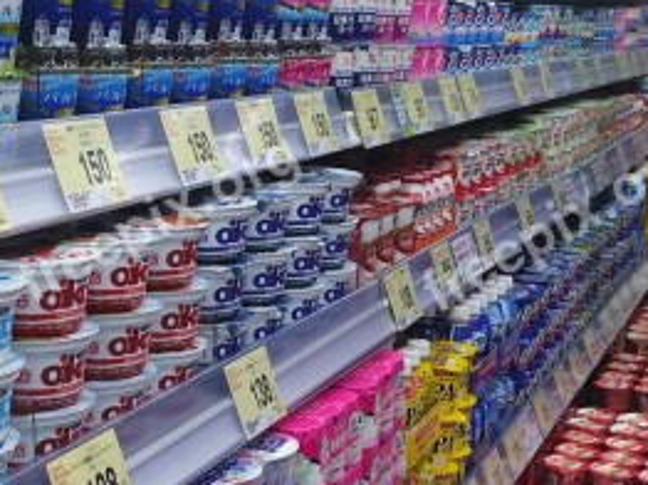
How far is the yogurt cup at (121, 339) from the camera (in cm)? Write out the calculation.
Endpoints: (148, 299), (87, 379)
Real size ≈ 10.7 cm
Size in the image = √((148 - 87)² + (379 - 299)²) = 101 px
Focal length ≈ 1250 px
Distance = focal length × real size / size in the image = 1250 × 10.7 / 101 = 132.4 cm
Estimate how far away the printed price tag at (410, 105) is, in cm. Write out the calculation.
Endpoints: (406, 81), (421, 133)
Real size ≈ 9.5 cm
Size in the image = √((421 - 406)² + (133 - 81)²) = 54 px
Distance = focal length × real size / size in the image = 1250 × 9.5 / 54 = 219.9 cm
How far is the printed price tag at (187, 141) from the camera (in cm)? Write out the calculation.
Endpoints: (180, 106), (206, 185)
Real size ≈ 9.4 cm
Size in the image = √((206 - 180)² + (185 - 106)²) = 83 px
Distance = focal length × real size / size in the image = 1250 × 9.4 / 83 = 141.6 cm
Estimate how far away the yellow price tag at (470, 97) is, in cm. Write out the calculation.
Endpoints: (464, 72), (477, 117)
Real size ≈ 9.3 cm
Size in the image = √((477 - 464)² + (117 - 72)²) = 47 px
Distance = focal length × real size / size in the image = 1250 × 9.3 / 47 = 247.3 cm
